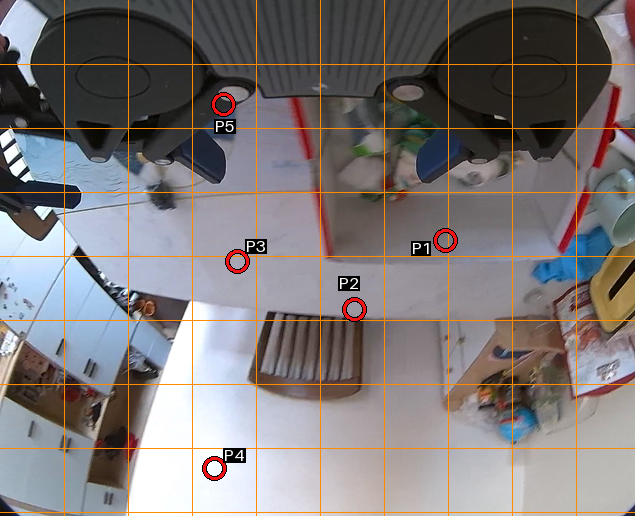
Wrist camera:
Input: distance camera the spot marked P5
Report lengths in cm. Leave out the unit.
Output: 6.4
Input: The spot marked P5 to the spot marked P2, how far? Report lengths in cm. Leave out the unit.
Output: 55.3
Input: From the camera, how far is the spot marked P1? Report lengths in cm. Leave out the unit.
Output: 31.4
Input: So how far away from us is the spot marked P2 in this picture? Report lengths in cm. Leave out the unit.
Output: 58.8
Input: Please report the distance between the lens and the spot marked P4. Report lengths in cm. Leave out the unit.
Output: 92.5
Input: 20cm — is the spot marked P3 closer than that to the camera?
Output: no
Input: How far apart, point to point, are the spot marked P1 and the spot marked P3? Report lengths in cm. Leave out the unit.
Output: 36.2
